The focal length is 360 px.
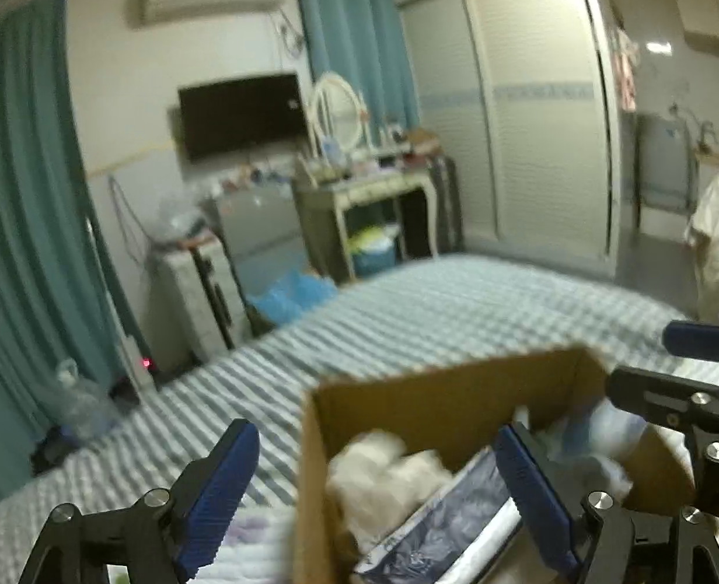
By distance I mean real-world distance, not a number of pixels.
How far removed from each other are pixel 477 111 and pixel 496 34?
0.584 meters

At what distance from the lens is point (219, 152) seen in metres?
1.725

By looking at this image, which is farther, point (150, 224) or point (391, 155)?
point (391, 155)

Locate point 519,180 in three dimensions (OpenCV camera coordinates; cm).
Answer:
(102.1, -74.7, 210.5)

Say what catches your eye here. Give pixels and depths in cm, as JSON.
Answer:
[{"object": "dark blue-and-white pack", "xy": [447, 539], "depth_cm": 14.4}, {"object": "brown cardboard box", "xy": [435, 387], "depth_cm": 23.8}]

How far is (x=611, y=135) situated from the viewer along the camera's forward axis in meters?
1.509

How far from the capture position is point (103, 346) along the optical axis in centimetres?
159.7

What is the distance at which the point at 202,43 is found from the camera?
1525 millimetres

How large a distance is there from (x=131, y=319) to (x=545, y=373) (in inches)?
76.39

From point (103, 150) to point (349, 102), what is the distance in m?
1.509

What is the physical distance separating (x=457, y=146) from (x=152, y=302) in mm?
2197

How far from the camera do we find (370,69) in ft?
7.077

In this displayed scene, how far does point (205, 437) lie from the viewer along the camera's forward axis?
0.312m

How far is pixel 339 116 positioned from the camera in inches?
83.30

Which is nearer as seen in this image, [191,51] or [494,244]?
[191,51]

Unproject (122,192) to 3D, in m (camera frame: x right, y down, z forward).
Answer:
(-1.192, -0.536, 1.491)

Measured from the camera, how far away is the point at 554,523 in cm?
6.3

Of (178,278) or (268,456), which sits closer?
(268,456)
